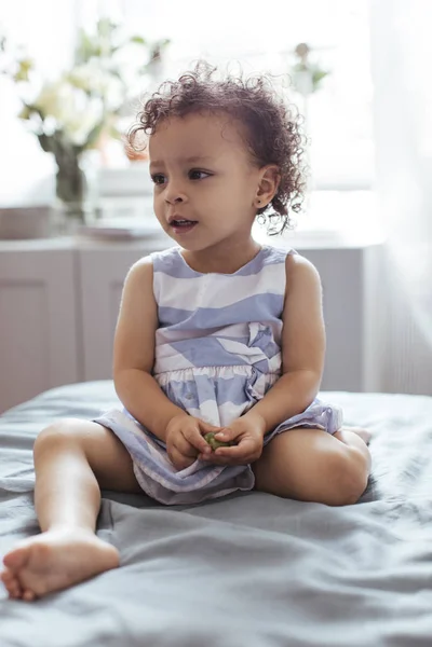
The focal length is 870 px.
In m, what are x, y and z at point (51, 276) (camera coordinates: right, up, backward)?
(-0.41, 0.12, -2.14)

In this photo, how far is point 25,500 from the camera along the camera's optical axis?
1016mm

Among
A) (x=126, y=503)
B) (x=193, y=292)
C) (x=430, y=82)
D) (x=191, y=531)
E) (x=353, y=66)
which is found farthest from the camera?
(x=353, y=66)

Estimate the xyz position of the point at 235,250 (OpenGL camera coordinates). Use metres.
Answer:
(0.03, 0.10, -1.25)

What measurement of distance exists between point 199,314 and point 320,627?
0.57 m

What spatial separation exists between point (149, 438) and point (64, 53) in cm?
172

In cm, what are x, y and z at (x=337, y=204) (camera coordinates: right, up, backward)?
(33, 32, -235)

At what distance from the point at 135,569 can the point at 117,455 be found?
270mm

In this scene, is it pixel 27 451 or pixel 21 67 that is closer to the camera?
pixel 27 451

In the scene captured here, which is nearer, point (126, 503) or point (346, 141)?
point (126, 503)

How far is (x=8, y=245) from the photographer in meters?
2.23

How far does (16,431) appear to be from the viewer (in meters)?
1.27

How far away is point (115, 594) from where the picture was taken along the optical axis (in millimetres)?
742

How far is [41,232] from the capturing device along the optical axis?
7.60ft

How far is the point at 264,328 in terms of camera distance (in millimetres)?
1188

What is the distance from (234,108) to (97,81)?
4.38 ft

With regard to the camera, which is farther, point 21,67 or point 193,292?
point 21,67

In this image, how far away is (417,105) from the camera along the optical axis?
1908mm

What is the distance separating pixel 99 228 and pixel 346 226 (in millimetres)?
621

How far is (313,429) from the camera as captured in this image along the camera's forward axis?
1074mm

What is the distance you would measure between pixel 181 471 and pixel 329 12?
63.8 inches

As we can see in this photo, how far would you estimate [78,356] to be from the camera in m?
2.15

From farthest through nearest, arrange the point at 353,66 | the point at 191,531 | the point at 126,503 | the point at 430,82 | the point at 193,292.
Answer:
1. the point at 353,66
2. the point at 430,82
3. the point at 193,292
4. the point at 126,503
5. the point at 191,531
